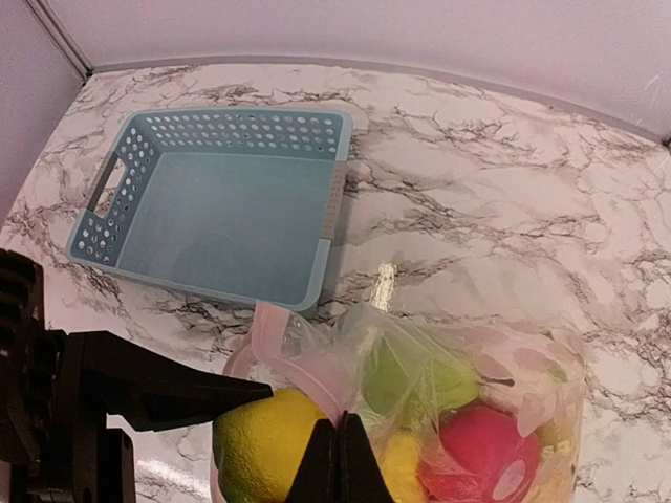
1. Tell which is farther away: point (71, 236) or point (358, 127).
point (358, 127)
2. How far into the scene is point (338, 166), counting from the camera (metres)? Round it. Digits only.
0.33
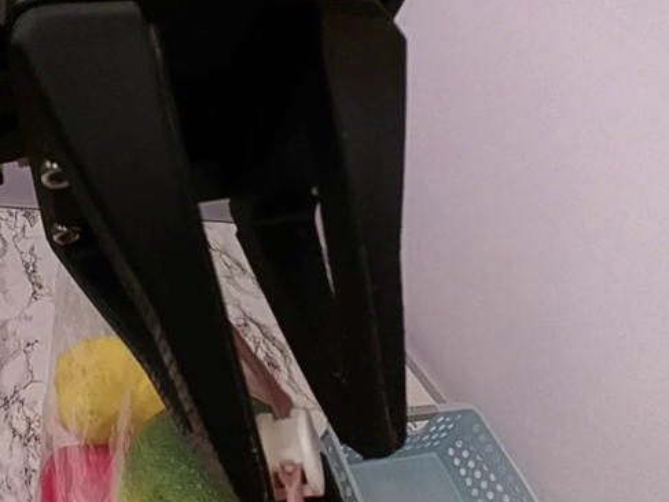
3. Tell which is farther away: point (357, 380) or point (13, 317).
point (13, 317)
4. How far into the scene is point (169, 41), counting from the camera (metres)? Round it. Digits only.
0.07
